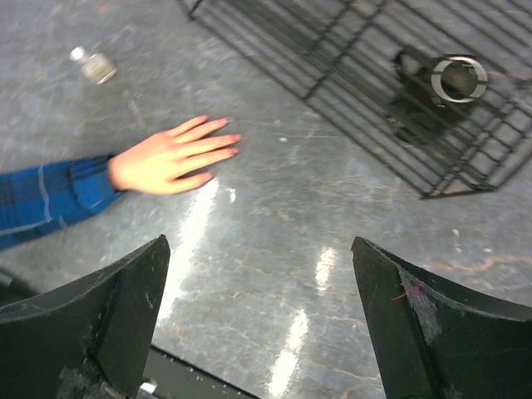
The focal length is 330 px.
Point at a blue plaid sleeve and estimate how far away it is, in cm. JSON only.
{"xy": [45, 199], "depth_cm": 45.1}
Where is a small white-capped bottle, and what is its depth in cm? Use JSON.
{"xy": [96, 66], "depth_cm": 46.6}
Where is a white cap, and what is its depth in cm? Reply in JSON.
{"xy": [76, 54], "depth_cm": 43.5}
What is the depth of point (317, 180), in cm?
46.0
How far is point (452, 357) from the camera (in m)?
0.07
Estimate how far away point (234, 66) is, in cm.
47.7
